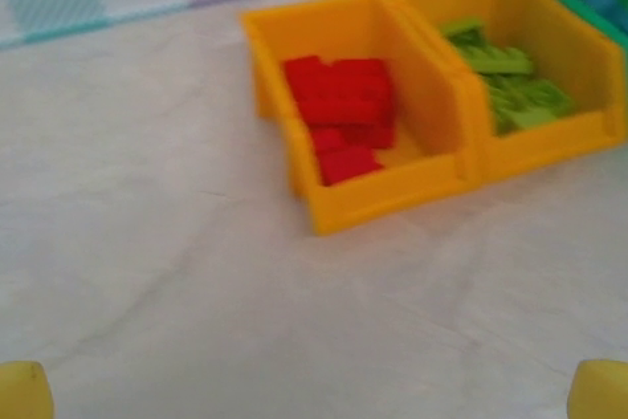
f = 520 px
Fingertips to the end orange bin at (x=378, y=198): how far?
From the fingertips, the distance to the end orange bin at (x=378, y=198) comes to 24.4 cm.

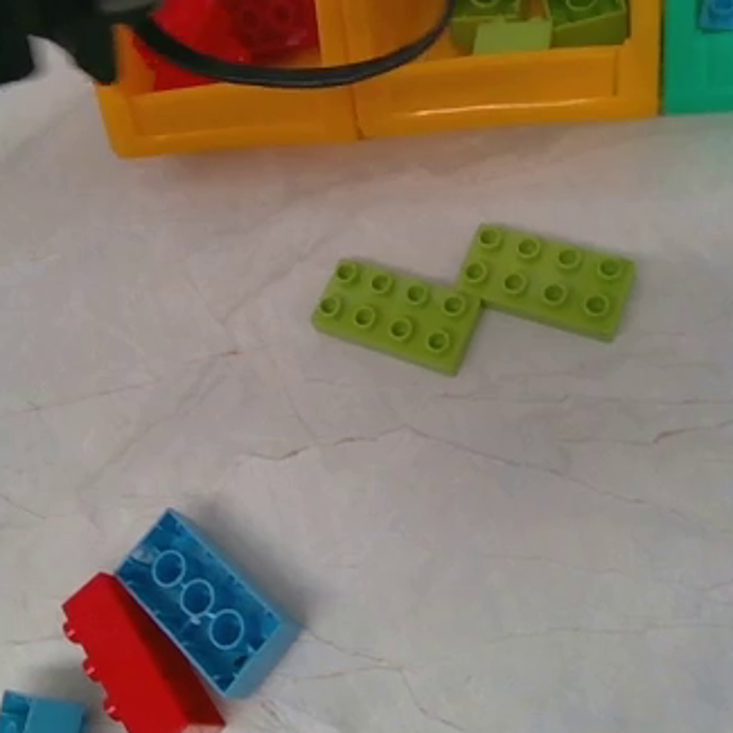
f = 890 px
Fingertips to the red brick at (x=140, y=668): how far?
From the fingertips, the distance to the red brick at (x=140, y=668) comes to 23.4 cm.

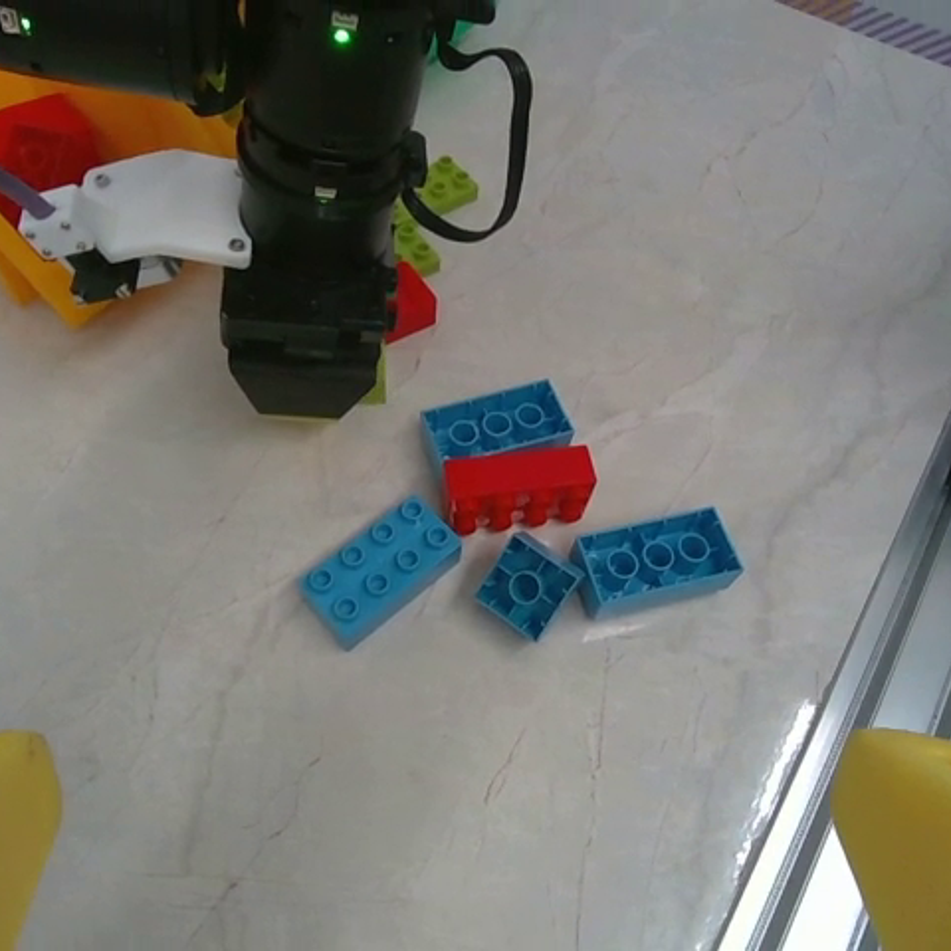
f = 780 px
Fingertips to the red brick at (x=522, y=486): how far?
From the fingertips, the distance to the red brick at (x=522, y=486) comes to 23.8 cm.

